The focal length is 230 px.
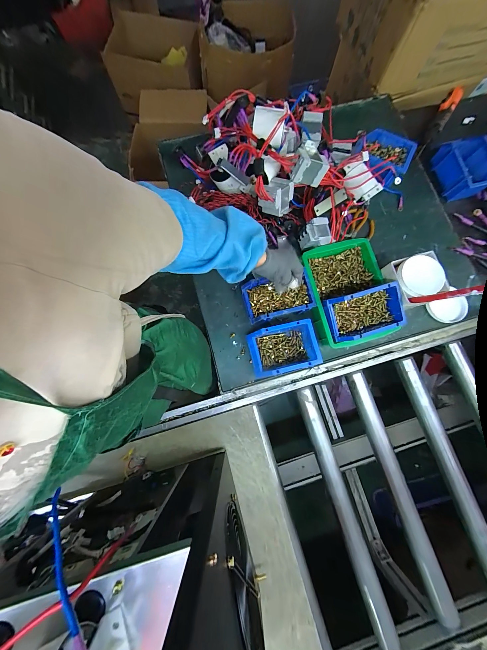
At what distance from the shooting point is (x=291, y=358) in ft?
1.902

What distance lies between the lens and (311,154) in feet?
1.852

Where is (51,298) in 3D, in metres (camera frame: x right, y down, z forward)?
(-0.124, -0.017, 0.151)

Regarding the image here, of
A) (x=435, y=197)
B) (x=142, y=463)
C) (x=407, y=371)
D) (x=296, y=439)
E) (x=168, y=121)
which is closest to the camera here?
(x=142, y=463)

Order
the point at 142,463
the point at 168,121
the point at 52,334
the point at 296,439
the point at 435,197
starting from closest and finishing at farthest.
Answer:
the point at 52,334 → the point at 142,463 → the point at 435,197 → the point at 296,439 → the point at 168,121

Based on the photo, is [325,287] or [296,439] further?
[296,439]

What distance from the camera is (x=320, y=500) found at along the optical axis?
1.184 meters

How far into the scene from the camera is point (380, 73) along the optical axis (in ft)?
2.632

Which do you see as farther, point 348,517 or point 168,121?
point 168,121

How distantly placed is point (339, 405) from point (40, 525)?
1.048 metres

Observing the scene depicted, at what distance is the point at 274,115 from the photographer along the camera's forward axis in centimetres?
53.8

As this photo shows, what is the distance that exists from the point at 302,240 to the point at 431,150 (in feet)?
1.759

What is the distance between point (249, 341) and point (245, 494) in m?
0.357

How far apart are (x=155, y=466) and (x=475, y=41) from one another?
1.580 m

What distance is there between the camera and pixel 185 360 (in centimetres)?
46.5

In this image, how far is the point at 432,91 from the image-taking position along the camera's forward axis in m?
0.846

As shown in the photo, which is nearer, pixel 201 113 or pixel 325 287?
pixel 325 287

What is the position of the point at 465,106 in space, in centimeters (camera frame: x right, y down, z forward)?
(75.2, -73.8, 79.3)

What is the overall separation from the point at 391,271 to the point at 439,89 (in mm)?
856

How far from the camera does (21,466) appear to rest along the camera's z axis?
0.178m

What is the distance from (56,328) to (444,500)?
1.501 meters

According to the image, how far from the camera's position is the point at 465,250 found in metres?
0.659

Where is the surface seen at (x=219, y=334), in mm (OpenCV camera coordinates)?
(-62, 25, 606)
